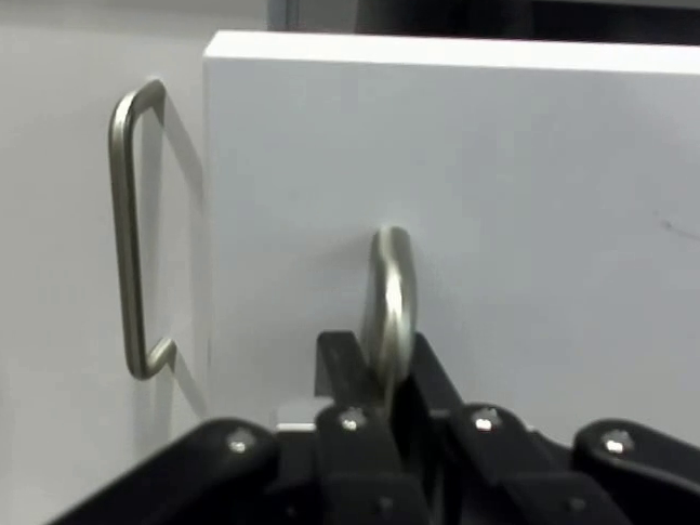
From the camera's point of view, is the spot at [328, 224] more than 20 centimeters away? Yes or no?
No.

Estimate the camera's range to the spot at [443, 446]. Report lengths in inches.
~5.2 inches.

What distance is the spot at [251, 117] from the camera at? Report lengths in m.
~0.154 meters.

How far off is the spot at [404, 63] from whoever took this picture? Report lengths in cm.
~15.2 centimeters.

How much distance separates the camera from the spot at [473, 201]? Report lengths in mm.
~162 millimeters.

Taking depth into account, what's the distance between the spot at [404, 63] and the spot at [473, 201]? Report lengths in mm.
~30 millimeters.

